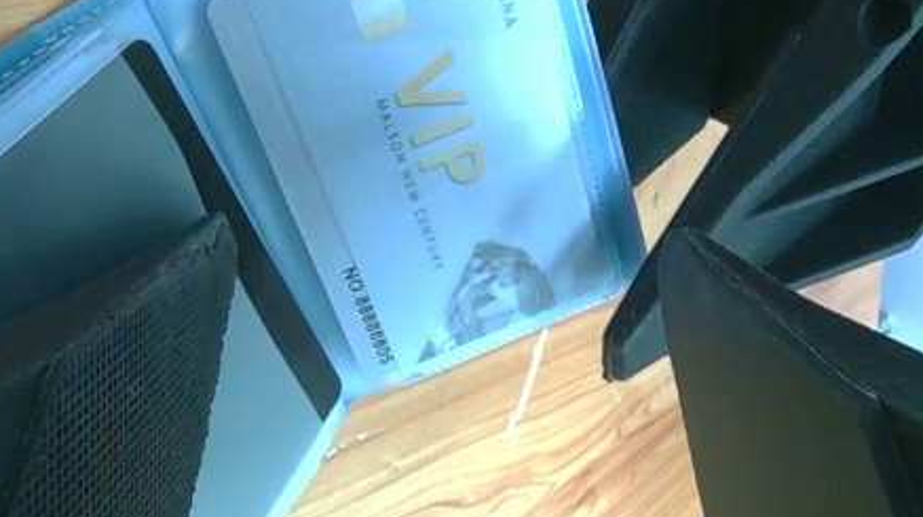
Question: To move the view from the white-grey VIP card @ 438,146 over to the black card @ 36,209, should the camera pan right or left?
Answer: Left

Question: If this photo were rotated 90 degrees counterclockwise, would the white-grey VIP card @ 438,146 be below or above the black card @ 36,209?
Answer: Above

